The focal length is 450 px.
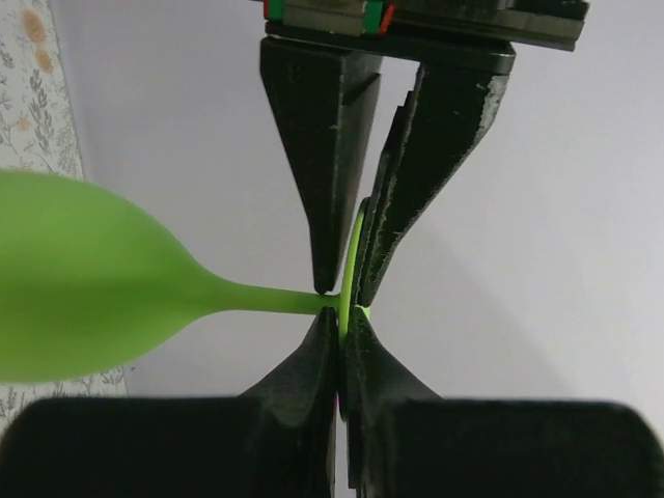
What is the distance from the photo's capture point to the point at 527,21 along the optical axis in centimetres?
10.2

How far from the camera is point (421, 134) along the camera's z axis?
4.60 inches

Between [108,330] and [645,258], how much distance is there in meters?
0.73

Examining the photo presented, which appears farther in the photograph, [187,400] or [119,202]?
[119,202]

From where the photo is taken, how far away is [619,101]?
603 mm

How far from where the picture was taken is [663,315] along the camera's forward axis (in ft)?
2.16

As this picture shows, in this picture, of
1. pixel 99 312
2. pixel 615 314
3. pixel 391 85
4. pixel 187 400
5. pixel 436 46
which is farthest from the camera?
pixel 615 314

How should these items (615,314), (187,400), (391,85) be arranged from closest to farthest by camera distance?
(187,400) < (391,85) < (615,314)

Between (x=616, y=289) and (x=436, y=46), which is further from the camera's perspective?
(x=616, y=289)

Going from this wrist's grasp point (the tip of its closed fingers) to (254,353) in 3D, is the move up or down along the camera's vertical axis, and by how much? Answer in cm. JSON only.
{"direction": "down", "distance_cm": 14.8}

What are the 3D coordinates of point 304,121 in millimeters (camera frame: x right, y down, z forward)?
(-7, -34, 122)

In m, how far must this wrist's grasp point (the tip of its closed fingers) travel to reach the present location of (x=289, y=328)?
0.57

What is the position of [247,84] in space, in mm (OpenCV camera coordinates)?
(-119, -233, 638)

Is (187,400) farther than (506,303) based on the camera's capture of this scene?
No

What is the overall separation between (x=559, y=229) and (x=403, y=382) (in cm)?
65.0

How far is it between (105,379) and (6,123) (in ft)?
1.24

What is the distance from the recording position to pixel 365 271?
0.473ft

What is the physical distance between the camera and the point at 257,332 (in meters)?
0.71

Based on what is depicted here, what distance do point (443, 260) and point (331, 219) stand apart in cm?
55.5

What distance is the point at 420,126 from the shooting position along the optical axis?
0.12 metres

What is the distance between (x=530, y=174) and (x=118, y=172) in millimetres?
605

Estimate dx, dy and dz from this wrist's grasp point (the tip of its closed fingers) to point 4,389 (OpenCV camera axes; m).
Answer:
(-0.367, 0.137, 0.352)

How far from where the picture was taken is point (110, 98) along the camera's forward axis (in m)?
0.66

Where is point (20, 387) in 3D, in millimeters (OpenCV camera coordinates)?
(-361, 161, 523)

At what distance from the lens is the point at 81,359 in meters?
0.15

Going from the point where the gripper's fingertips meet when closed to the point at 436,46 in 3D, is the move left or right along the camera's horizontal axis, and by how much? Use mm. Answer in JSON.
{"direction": "right", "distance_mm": 21}

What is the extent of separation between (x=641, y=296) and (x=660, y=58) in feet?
1.10
